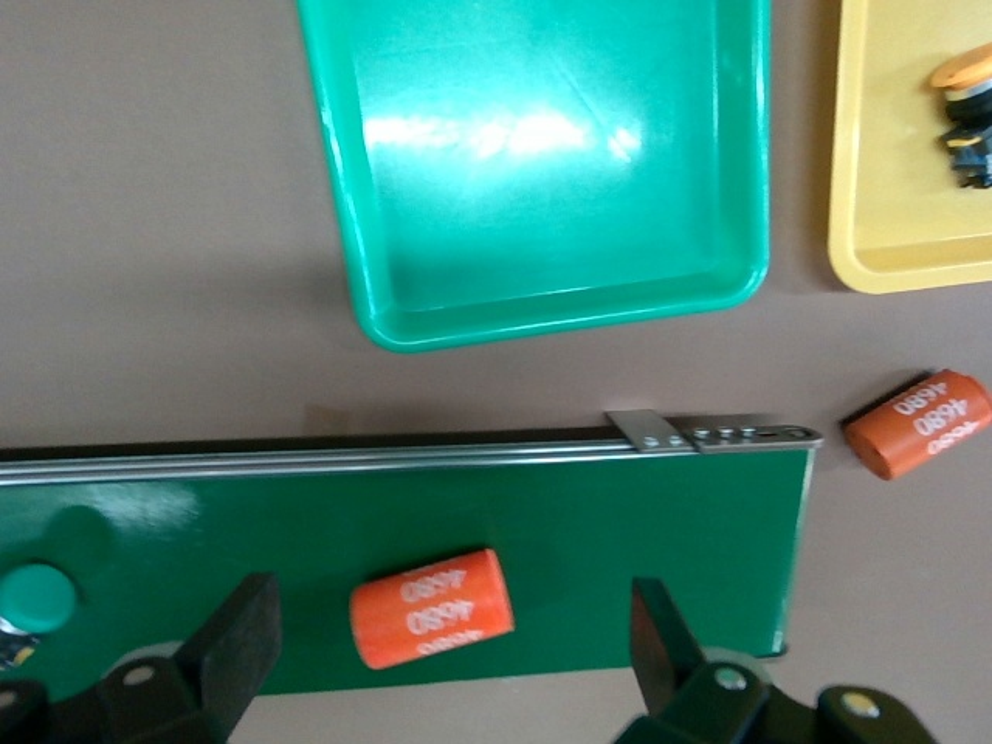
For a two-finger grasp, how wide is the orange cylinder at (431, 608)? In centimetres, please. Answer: 4.8 cm
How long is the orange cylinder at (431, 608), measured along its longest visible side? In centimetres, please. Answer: 8.9 cm
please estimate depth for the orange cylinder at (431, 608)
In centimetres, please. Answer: 33.0 cm
